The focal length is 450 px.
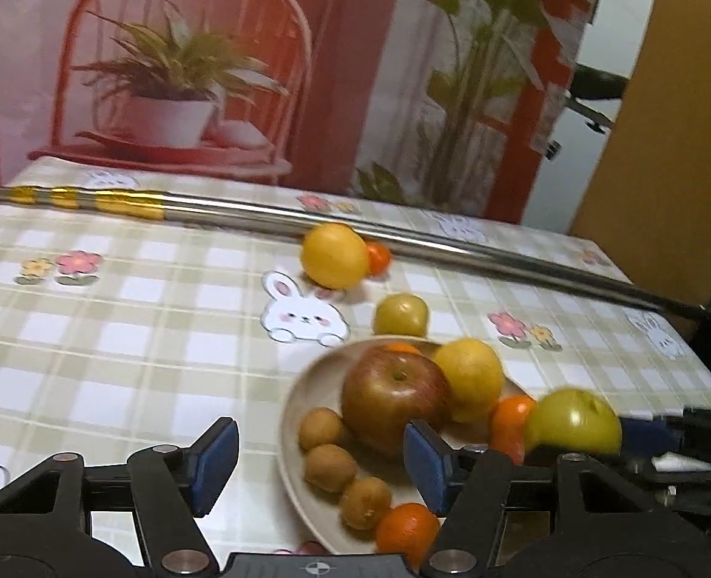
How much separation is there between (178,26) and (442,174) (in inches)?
21.26

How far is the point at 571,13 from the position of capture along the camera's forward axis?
2.256 ft

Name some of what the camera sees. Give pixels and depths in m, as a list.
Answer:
- yellow citrus (334,256): 0.386 m
- yellow-green fruit (401,315): 0.343 m
- long metal pole (389,238): 0.481 m
- printed backdrop (207,31): 0.597 m
- beige plate (293,414): 0.259 m
- checked tablecloth (116,335): 0.296 m

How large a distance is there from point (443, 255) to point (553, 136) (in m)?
0.787

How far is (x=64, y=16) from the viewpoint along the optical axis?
502 millimetres

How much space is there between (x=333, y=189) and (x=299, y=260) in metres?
0.411

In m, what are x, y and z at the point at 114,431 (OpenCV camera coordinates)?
(-0.142, 0.084, 0.233)

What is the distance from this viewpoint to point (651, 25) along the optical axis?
1.844 feet

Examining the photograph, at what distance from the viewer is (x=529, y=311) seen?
0.472m

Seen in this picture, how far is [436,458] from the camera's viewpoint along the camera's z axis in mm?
110

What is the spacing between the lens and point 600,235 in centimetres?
74.7

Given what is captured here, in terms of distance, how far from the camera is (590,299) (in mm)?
543

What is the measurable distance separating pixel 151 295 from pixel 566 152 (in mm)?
1109

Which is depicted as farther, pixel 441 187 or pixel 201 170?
pixel 441 187

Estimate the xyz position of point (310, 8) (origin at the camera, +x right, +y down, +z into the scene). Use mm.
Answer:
(-62, -442, 614)

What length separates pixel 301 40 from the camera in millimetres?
645

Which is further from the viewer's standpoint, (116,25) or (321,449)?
(116,25)

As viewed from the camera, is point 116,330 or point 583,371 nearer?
point 116,330
